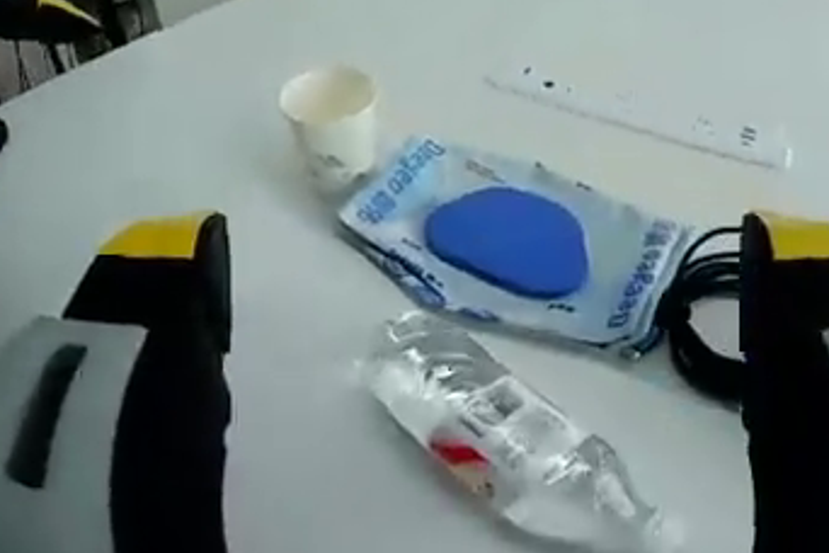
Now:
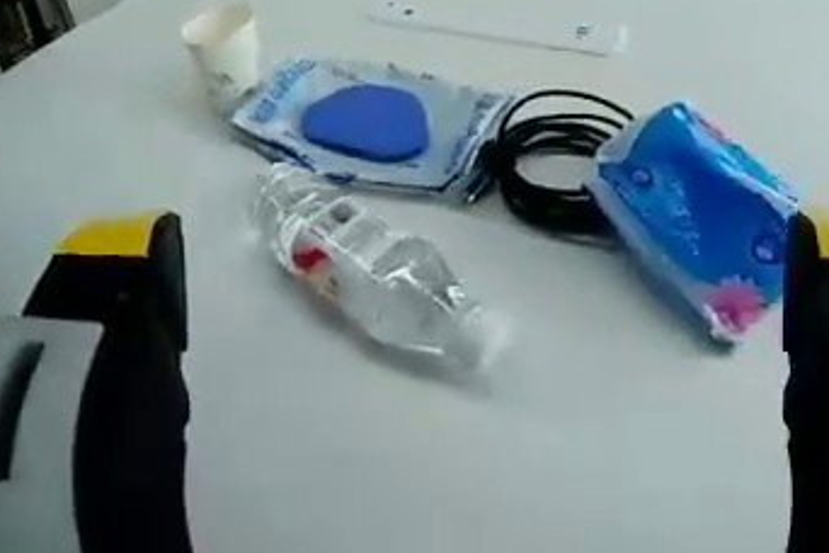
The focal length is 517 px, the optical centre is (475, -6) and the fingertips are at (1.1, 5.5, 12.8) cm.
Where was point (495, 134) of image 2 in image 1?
[671, 281]
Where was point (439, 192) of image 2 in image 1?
[601, 348]
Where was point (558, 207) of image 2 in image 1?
[739, 375]
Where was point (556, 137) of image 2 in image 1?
[731, 280]
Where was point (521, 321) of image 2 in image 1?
[696, 516]
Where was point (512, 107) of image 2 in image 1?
[690, 246]
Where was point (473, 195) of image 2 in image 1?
[639, 352]
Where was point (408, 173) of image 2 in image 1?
[562, 318]
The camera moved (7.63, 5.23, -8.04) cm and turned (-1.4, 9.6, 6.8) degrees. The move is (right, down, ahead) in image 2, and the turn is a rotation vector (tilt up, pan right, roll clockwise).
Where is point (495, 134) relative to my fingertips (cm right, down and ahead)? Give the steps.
In image 1: (671, 281)
Lens distortion: too large to triangulate
Estimated depth: about 37.1 cm
Right of the camera: about 1.5 cm
Down from the camera: about 10.3 cm
Offset = (right, down, depth) - fingertips = (1.5, 10.3, 37.1) - (1.1, 5.5, 12.8) = (0.4, 4.8, 24.3) cm
Is that point where the fingertips would close? no
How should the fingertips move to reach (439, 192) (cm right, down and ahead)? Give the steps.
In image 1: (601, 348)
Lens distortion: too large to triangulate
Estimated depth: about 33.0 cm
Right of the camera: about -2.4 cm
Down from the camera: about 13.4 cm
Offset = (right, down, depth) - fingertips = (-2.4, 13.4, 33.0) - (1.1, 5.5, 12.8) = (-3.5, 7.9, 20.2) cm
Is that point where the fingertips would close? no
